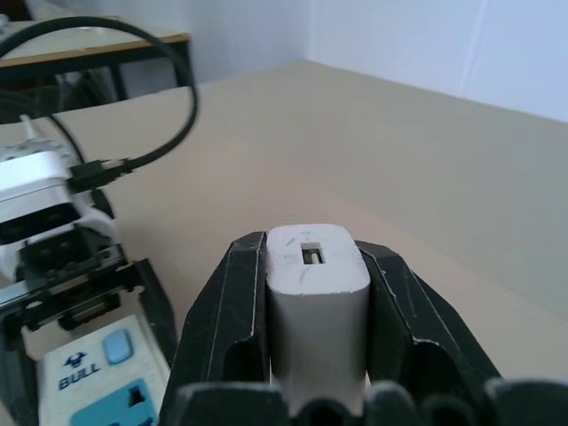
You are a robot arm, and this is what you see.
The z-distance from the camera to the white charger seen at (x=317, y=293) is 6.9 centimeters.
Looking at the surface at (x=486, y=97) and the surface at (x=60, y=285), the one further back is the surface at (x=486, y=97).
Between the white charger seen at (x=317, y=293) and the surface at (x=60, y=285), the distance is 18.1 centimeters.
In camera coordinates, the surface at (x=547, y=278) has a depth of 26.6 centimeters.
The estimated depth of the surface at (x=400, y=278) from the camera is 7.0 centimeters.
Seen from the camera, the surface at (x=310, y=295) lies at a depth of 6.9 centimeters.
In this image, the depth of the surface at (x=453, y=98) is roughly 62.0 centimeters.
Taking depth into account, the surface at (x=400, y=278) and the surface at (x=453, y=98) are 65.6 centimeters apart.
